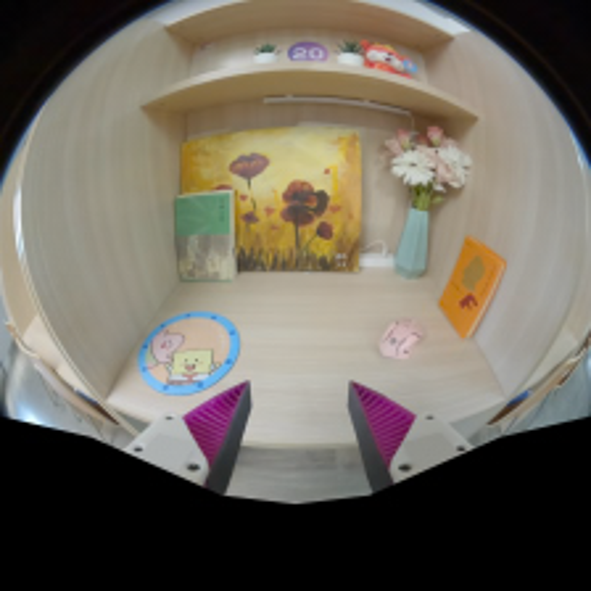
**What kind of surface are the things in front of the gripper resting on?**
They are resting on a light wood-look desk with side panels and a shelf above.

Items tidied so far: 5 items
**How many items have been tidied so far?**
5 items

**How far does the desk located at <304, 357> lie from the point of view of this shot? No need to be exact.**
15 inches

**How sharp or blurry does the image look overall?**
Slightly blurry and low-resolution

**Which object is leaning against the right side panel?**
An orange book or notebook is leaning against the right side panel.

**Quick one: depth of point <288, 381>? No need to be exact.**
14 inches

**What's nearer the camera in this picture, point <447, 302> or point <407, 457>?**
point <407, 457>

